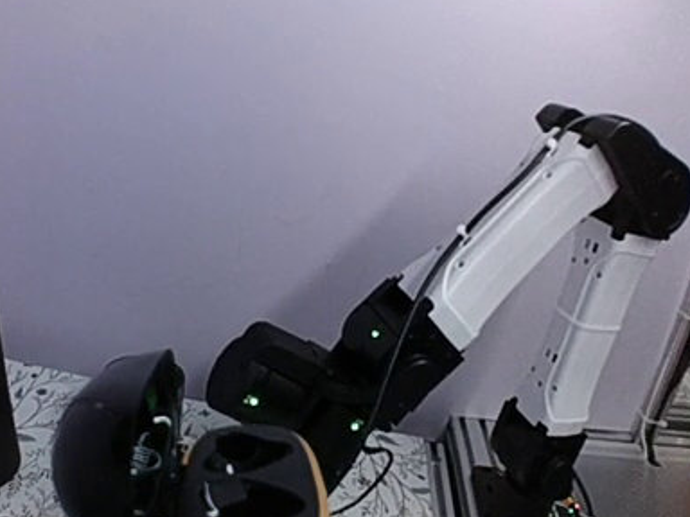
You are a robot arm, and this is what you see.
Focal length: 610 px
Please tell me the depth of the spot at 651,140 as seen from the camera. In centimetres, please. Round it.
Around 41 cm.
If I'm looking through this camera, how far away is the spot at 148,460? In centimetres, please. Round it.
8 cm from the camera.
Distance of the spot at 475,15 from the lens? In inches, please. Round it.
About 26 in.
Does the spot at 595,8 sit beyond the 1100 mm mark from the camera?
No
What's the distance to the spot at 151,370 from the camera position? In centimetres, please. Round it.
Roughly 9 cm from the viewpoint.
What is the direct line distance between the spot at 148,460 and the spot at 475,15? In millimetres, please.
Approximately 667 mm.
